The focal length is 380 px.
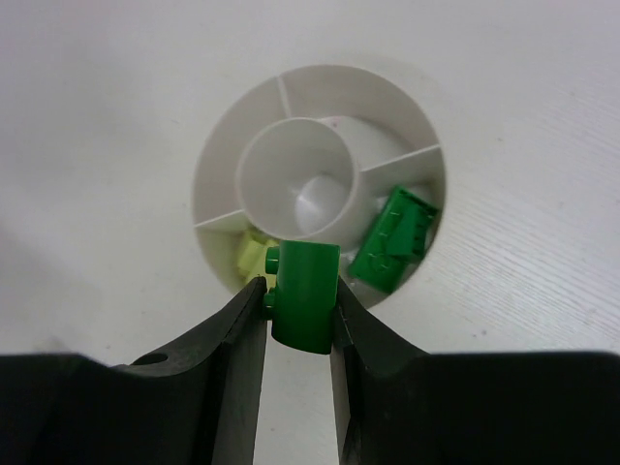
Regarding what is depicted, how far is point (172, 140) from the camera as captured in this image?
1.161ft

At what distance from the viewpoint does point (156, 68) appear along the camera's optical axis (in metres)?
0.370

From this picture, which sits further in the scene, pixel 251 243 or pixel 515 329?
pixel 515 329

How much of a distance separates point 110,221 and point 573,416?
1.296 ft

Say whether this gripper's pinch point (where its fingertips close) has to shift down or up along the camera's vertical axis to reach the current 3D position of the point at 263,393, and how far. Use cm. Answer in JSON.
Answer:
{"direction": "down", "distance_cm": 10.6}

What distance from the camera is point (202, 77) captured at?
13.93 inches

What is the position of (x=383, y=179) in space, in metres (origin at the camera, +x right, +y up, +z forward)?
(0.042, 0.033, 0.225)

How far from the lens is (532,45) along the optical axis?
27.8 cm

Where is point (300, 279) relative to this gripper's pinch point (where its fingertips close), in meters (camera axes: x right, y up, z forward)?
(0.002, 0.006, -0.032)

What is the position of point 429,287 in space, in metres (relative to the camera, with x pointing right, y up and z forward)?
(0.085, -0.038, 0.277)

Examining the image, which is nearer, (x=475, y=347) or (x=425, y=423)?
(x=425, y=423)

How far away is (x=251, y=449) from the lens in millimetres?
102

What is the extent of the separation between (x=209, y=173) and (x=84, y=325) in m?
0.226

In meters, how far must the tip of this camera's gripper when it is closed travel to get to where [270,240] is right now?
0.083

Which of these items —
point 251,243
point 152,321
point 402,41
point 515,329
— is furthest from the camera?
point 152,321

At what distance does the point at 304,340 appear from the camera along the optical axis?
0.119 m

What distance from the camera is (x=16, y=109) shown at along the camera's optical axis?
41.6 centimetres

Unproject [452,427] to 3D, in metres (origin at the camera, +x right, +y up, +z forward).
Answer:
(0.011, -0.015, 0.030)

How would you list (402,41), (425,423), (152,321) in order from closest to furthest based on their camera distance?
(425,423) < (402,41) < (152,321)

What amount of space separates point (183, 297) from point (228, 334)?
26.1 centimetres

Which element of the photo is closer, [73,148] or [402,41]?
[402,41]

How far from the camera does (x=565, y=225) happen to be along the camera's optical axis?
25.8 cm

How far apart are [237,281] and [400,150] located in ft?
0.480

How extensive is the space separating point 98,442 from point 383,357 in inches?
1.95

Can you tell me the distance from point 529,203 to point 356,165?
157mm

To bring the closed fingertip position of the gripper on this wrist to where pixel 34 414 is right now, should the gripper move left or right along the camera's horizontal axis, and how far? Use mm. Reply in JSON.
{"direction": "left", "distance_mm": 18}

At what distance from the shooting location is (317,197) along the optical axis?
285mm
